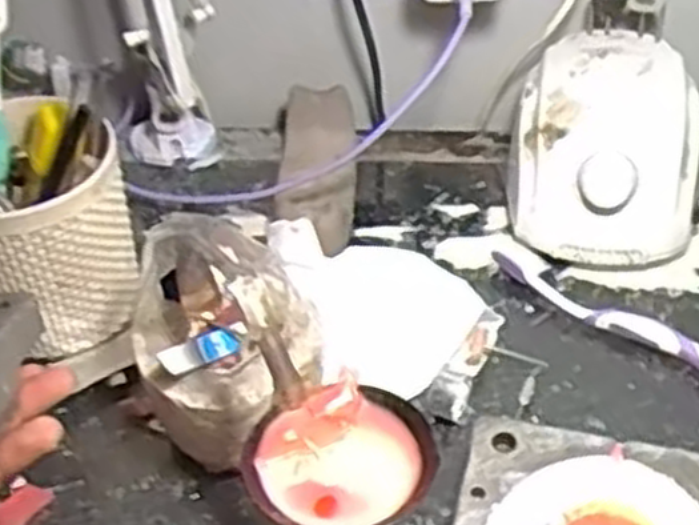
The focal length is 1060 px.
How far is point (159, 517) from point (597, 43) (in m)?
0.375

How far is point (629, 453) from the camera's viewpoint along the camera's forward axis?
467mm

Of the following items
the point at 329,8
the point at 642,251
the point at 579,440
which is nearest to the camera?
the point at 579,440

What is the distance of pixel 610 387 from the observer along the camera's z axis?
1.785 ft

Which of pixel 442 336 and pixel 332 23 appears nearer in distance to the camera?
pixel 442 336

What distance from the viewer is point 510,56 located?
0.694 metres

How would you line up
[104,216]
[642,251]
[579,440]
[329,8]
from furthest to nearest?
[329,8] → [642,251] → [104,216] → [579,440]

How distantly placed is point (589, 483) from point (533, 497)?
0.025 metres

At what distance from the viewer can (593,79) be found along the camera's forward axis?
613mm

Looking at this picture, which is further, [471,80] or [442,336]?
[471,80]

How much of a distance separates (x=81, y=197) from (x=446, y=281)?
19.4cm

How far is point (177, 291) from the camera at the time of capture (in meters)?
0.488

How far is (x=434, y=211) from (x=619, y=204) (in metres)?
0.118

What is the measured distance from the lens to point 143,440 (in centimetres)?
53.6

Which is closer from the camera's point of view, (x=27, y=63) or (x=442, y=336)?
(x=442, y=336)

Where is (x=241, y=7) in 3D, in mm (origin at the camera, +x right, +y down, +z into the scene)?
(-71, -167, 697)

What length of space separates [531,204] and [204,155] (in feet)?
0.715

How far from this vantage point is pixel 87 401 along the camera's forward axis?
0.544 m

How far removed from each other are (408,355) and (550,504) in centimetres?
12.5

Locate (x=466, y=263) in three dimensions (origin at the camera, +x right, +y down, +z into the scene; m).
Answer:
(0.069, 0.000, 0.620)

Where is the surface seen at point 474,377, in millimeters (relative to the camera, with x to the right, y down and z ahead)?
(65, 60, 549)

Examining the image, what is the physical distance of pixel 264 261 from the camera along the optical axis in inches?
19.60

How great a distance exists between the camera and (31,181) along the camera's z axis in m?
0.554
